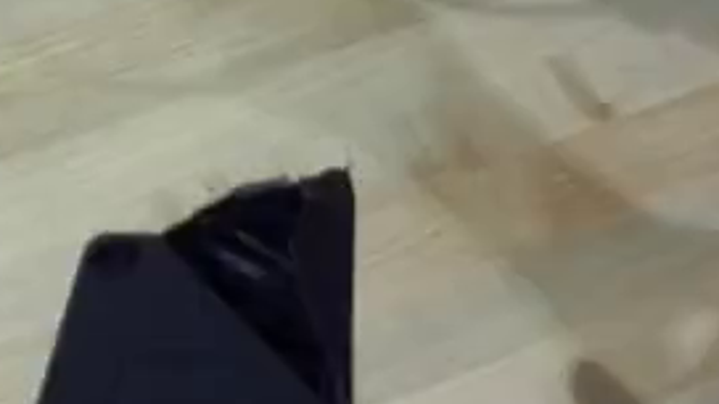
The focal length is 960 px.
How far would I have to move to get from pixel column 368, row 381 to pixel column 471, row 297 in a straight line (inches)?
Close to 2.5 in.
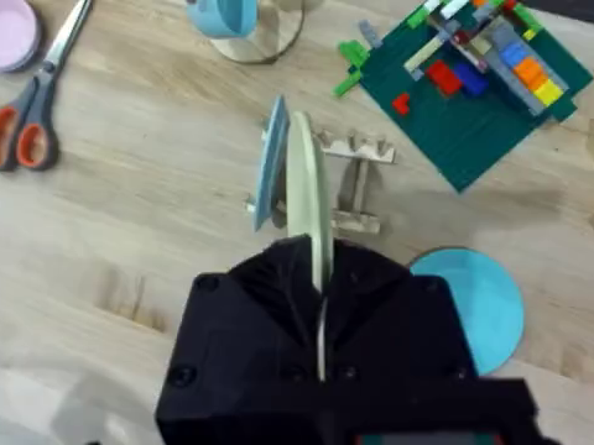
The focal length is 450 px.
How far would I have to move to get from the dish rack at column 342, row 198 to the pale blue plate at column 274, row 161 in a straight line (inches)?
Close to 4.7 in.
